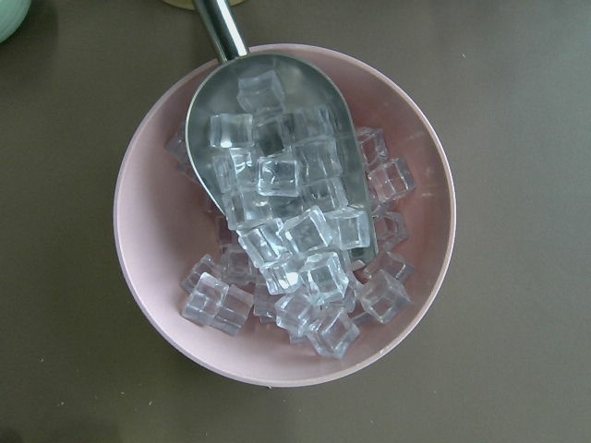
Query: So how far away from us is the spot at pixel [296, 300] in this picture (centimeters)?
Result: 26.1 cm.
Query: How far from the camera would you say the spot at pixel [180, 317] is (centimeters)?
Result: 27.1 cm.
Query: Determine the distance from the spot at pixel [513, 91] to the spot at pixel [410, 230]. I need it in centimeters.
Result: 15.1 cm.
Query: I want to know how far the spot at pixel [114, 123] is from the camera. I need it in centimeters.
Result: 35.7 cm.
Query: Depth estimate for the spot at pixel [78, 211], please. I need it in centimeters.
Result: 35.6 cm.
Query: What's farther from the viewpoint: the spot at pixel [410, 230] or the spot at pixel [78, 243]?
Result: The spot at pixel [78, 243].
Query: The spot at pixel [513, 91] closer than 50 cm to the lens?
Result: Yes.
